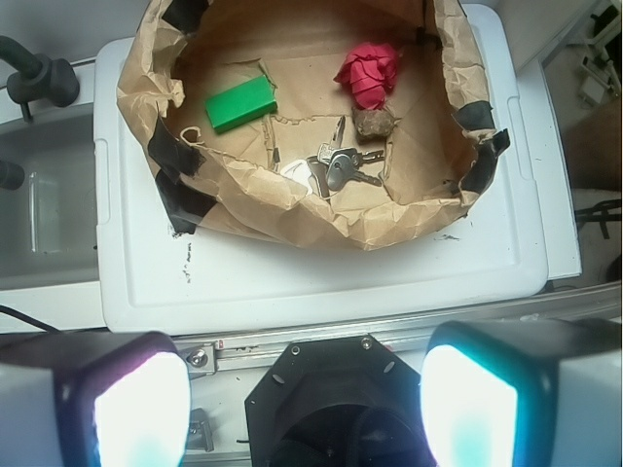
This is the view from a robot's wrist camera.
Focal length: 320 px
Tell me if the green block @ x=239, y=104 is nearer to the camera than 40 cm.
Yes
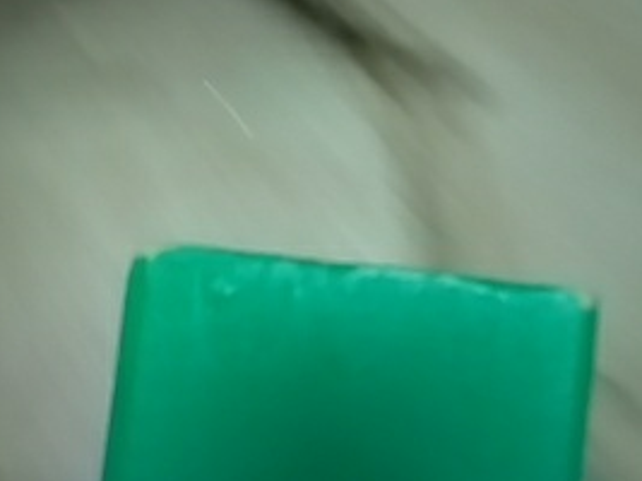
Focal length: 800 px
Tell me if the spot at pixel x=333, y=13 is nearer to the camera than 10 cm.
Yes
